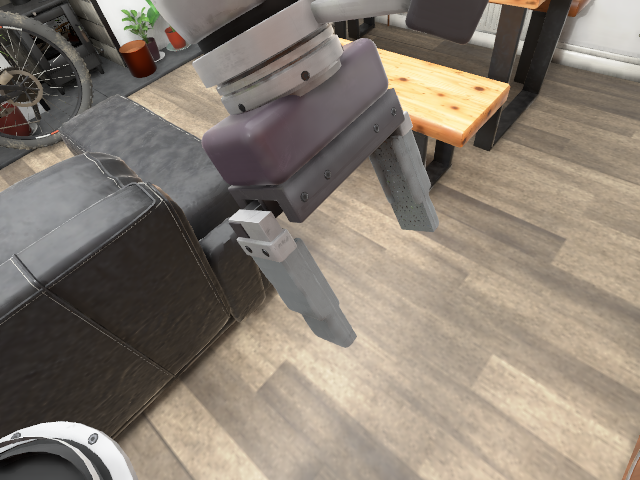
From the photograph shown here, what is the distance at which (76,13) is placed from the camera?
285.1cm

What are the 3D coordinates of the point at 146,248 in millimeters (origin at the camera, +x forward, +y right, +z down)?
(751, -338, 17)

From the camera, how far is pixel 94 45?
3042 millimetres

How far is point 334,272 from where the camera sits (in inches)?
61.55

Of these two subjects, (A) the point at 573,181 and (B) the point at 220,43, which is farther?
(A) the point at 573,181

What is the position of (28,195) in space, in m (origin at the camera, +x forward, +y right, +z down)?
(0.691, -0.522, -0.080)

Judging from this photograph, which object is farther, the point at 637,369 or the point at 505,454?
the point at 637,369

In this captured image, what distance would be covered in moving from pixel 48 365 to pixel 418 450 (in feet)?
3.218

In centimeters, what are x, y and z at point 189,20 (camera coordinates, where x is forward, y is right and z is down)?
(15.3, -5.2, -8.7)

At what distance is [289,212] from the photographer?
17.6 centimetres

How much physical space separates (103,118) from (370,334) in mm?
1216

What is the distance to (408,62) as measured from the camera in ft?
5.286

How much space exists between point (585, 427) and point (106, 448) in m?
1.346

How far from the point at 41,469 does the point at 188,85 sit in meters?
2.848

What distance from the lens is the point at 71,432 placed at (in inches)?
8.29

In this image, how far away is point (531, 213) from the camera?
5.312 feet

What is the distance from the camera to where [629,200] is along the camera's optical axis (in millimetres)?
1596

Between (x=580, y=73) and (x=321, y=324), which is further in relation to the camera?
(x=580, y=73)

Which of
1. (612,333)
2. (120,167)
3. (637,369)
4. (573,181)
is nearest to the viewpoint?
(120,167)

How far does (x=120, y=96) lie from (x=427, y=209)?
1.552m

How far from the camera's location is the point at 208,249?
3.220ft

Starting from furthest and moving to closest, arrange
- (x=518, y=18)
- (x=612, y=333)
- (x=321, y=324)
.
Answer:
(x=518, y=18), (x=612, y=333), (x=321, y=324)

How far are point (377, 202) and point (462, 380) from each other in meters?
0.840
